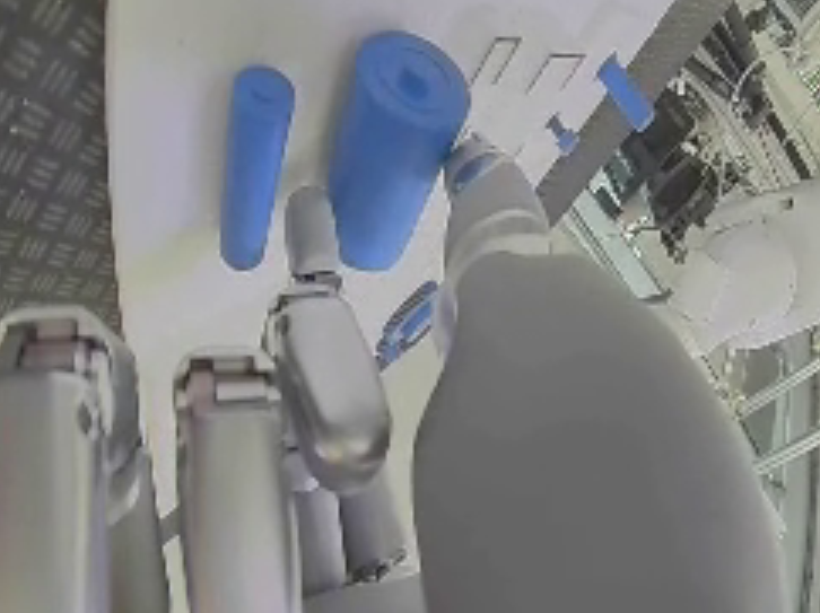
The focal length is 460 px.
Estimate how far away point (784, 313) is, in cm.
32.6
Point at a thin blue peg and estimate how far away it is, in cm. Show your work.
Pixel: (259, 160)
Edges: (234, 269), (268, 68)
Size in pixels = sqrt((268 - 234)**2 + (269 - 68)**2) = 204 px
True size ~ 4.8 cm
Depth = focal length * true size / size in pixels = 460 * 4.8 / 204 = 10.8 cm
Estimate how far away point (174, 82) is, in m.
0.085
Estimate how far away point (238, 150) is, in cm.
9.7
